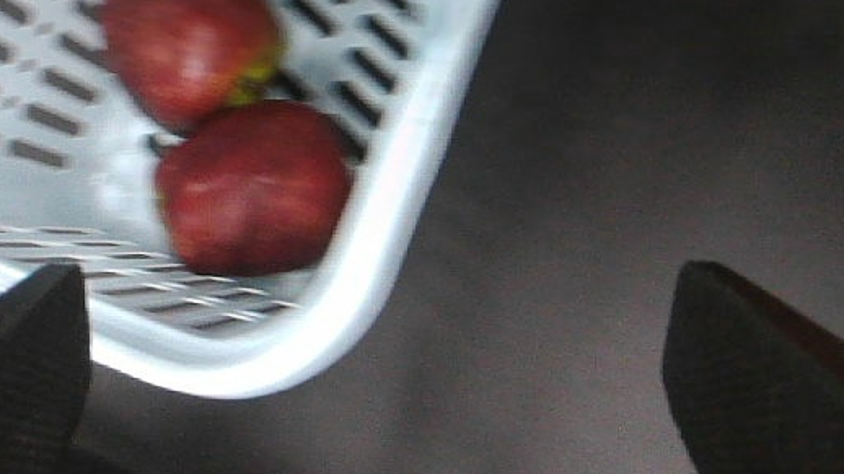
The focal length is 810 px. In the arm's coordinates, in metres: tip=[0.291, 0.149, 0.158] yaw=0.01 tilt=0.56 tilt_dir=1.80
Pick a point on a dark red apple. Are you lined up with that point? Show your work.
Dark red apple: pixel (253, 191)
Spot straight below the gripper: (445, 284)
Offset right in the image ≈ -0.071 m
Offset up in the image ≈ 0.035 m
Image right, in the arm's axes = (cos(yaw), sin(yaw)) = (cos(0.01), sin(0.01)) = (1.000, 0.010)
Image up, in the arm's axes = (-sin(yaw), cos(yaw)) = (-0.010, 1.000)
Move = offset right × image right + offset up × image up = -0.071 × (1.000, 0.010) + 0.035 × (-0.010, 1.000) = (-0.071, 0.034) m
Goal = tip + move = (0.291, 0.149) + (-0.071, 0.034) = (0.220, 0.183) m
Length of the move = √((-0.071)² + 0.034²) = 0.079 m
Lined up (within 0.02 m)? 0.079 ≥ 0.02, so no
